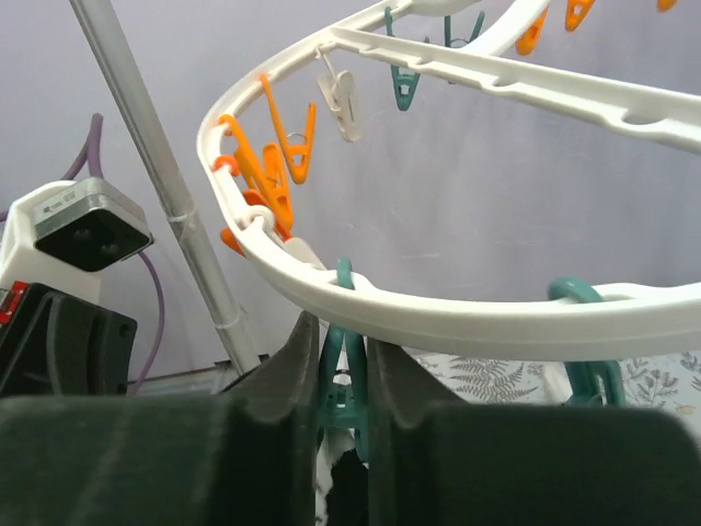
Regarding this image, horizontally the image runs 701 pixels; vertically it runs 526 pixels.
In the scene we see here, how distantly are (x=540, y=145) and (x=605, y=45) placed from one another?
0.373ft

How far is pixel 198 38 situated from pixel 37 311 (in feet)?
1.19

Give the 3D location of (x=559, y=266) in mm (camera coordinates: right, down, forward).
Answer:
(285, -1, 586)

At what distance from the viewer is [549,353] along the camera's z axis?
9.0 centimetres

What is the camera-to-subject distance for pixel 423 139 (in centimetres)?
49.8

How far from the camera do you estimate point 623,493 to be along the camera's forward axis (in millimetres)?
30

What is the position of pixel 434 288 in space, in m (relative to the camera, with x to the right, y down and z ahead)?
(0.117, 0.029, 0.605)

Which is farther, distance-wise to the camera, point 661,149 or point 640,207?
point 640,207

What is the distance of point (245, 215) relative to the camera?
0.16 m

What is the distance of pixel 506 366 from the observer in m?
0.57

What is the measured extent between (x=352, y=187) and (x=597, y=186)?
0.30 meters

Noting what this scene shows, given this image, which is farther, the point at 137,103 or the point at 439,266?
the point at 439,266

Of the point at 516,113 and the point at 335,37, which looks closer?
the point at 335,37

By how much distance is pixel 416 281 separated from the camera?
599 millimetres

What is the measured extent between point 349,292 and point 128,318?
184mm

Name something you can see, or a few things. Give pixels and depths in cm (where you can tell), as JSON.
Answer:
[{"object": "hanger", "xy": [461, 320]}, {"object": "teal clip", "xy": [338, 400], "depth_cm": 11.1}]

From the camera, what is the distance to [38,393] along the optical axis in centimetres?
19.2

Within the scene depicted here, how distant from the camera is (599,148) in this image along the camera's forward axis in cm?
50.2
